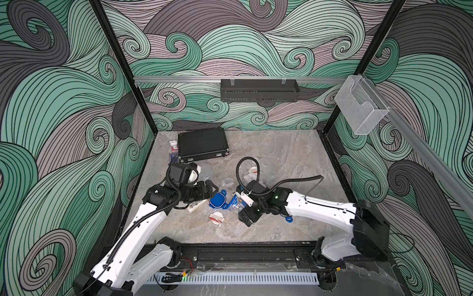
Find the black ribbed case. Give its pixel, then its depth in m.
(206, 144), 1.080 m
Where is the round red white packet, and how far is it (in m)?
(217, 217), 0.860 m
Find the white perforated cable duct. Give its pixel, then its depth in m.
(289, 277), 0.714 m
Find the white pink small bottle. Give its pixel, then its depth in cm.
(175, 149), 110.8 cm
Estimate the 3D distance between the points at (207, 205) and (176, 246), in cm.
26.2
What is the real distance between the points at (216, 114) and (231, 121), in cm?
11.1
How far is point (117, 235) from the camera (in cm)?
85.7
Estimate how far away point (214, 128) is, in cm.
120.5
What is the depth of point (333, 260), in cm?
61.1
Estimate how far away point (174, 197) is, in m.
0.52
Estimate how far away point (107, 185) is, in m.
0.81
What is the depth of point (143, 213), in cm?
46.8
